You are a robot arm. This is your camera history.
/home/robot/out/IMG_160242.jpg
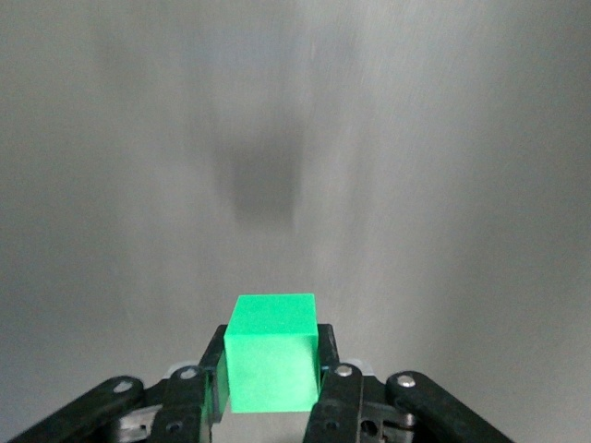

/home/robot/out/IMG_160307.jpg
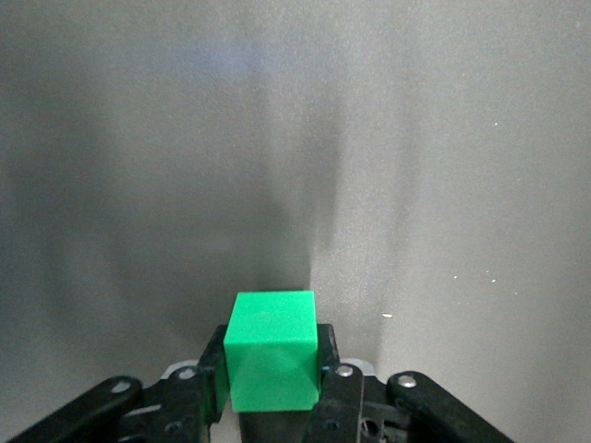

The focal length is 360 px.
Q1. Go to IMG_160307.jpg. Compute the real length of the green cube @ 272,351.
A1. In real life, the green cube @ 272,351 is about 4.9cm long.

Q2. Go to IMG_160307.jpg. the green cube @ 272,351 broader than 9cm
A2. no

